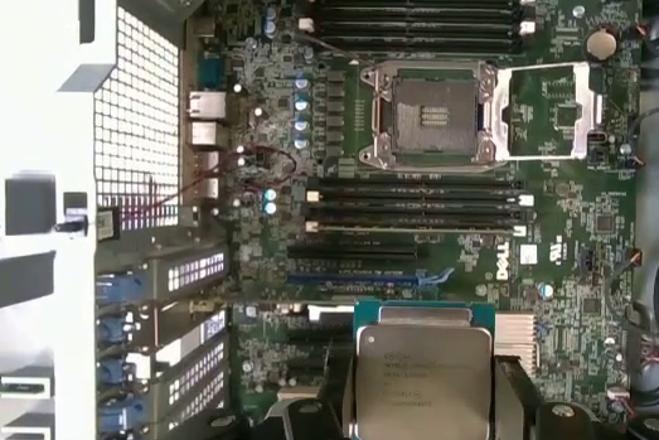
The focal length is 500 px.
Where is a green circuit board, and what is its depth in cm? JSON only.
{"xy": [542, 266], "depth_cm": 35.3}
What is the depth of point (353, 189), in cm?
34.7
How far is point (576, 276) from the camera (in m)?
0.354
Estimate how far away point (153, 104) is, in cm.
28.0
